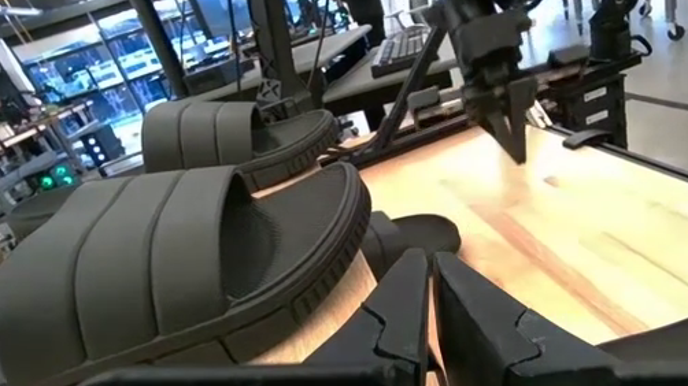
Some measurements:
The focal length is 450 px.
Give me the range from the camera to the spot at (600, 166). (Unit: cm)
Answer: The depth is 48.5 cm.
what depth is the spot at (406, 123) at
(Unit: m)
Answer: Approximately 0.789 m.
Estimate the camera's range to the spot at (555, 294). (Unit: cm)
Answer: Close to 33.8 cm.
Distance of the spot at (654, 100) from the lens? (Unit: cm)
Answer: 261.9 cm or so.
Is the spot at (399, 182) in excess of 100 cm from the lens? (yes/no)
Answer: no
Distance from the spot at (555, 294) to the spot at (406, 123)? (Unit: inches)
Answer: I get 19.6 in.
